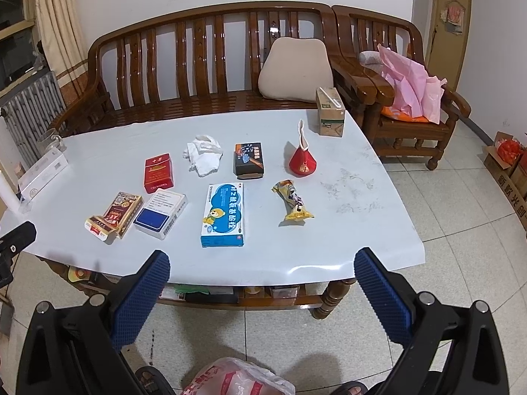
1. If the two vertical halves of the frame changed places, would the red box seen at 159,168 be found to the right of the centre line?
yes
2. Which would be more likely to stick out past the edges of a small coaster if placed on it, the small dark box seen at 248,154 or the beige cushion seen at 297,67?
the beige cushion
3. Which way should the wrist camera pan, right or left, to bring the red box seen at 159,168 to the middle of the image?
left
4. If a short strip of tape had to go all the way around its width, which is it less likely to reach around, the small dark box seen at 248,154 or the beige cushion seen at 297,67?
the beige cushion
